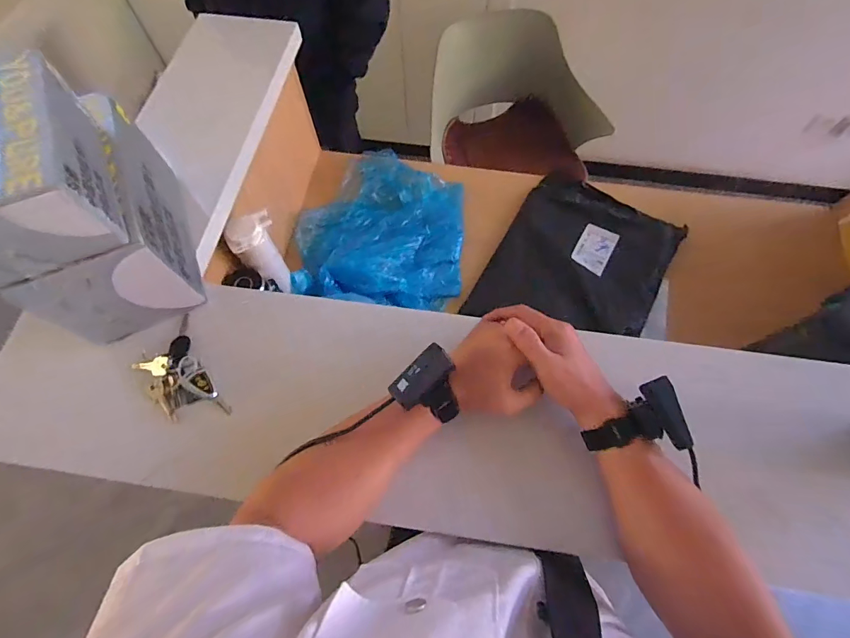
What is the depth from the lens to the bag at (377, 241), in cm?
94.1
